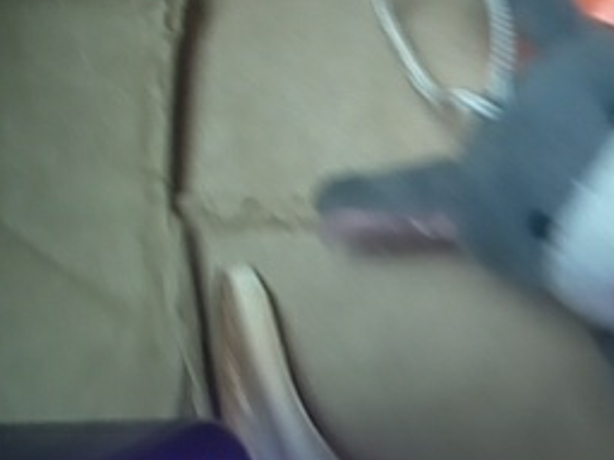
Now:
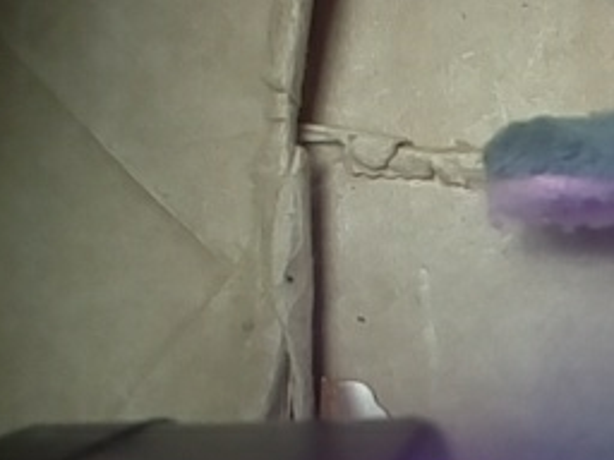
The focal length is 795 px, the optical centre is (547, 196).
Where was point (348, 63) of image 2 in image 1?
[202, 147]
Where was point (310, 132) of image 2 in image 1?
[181, 200]
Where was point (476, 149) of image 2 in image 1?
[306, 201]
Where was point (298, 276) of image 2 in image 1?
[186, 310]
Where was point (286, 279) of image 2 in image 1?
[178, 314]
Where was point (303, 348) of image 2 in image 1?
[197, 362]
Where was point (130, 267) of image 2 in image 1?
[48, 320]
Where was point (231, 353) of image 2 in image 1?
[139, 373]
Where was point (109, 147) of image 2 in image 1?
[17, 230]
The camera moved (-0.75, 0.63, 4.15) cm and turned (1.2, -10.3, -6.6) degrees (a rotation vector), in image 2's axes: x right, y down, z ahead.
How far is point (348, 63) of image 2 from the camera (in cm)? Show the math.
Same point in image 1: (202, 147)
Lens distortion: small
Corrected for the turn = (202, 147) rotated by (-1.2, 10.3, 6.6) degrees = (368, 137)
Parallax in y = 137 - 63 = 74 px
Pixels from centre = 137 - 196 = -59 px
Depth = (focal length · move down - pixels from centre · move ahead) / parallax = (795 · 0.63 - (-59) · 4.15) / 74 = (500.85 - (-244.85)) / 74 = 745.7 / 74 = 10.1 cm
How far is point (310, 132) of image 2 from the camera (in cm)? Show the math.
Same point in image 1: (181, 200)
Lens distortion: too large to triangulate
Depth by eye ≈ 10.0 cm
